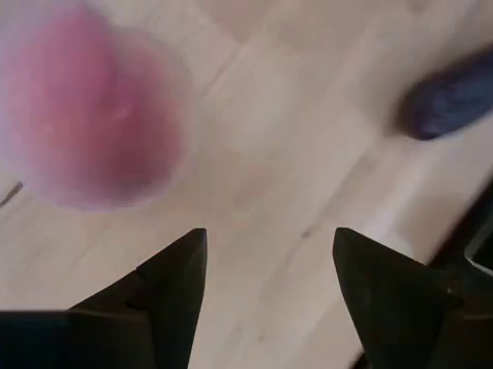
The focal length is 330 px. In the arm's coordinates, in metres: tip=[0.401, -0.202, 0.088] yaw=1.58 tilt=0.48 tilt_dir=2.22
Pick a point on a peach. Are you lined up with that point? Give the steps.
Peach: pixel (85, 108)
Going straight down, the gripper lands at: (198, 211)
Gap right in the picture ≈ -0.056 m
Gap up in the picture ≈ 0.054 m
Picture right, in the arm's axes = (cos(yaw), sin(yaw)) = (cos(1.58), sin(1.58)) = (-0.009, 1.000)
Picture up, in the arm's axes = (-sin(yaw), cos(yaw)) = (-1.000, -0.009)
Move = gap right × picture right + gap up × picture up = -0.056 × (-0.009, 1.000) + 0.054 × (-1.000, -0.009) = (-0.053, -0.056) m
Target = tip + move = (0.401, -0.202) + (-0.053, -0.056) = (0.348, -0.258) m
Length of the move = √((-0.053)² + (-0.056)²) = 0.077 m
Lined up (within 0.02 m)? 0.077 ≥ 0.02, so no
